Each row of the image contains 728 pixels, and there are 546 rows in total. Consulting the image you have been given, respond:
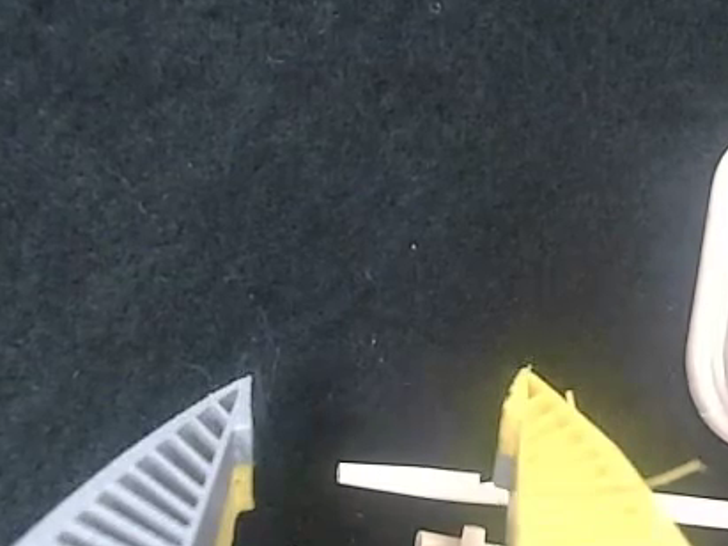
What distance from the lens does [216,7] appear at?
0.528 feet

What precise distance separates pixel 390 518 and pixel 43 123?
0.324 ft

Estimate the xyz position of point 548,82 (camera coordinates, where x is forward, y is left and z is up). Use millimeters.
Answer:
(175, -39, 41)

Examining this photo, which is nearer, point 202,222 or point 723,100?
point 202,222

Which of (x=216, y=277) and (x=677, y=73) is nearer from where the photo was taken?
(x=216, y=277)

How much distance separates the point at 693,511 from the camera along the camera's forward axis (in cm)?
16.6

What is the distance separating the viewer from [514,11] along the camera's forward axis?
0.176m

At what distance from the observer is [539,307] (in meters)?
0.166

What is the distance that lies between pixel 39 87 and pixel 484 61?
8.9 centimetres

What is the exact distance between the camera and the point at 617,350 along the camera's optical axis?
168mm

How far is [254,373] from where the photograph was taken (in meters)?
0.151

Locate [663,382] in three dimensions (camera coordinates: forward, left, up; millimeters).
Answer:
(170, -63, -23)

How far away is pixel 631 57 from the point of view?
0.591ft

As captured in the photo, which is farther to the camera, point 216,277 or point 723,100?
point 723,100

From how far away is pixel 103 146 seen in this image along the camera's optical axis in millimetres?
152

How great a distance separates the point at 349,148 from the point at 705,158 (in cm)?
8.0

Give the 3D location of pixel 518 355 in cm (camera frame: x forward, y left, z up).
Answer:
(16.3, -3.1, -1.7)

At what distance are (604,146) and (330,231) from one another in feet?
0.209

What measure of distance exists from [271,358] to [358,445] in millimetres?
24

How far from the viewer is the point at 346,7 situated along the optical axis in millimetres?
167
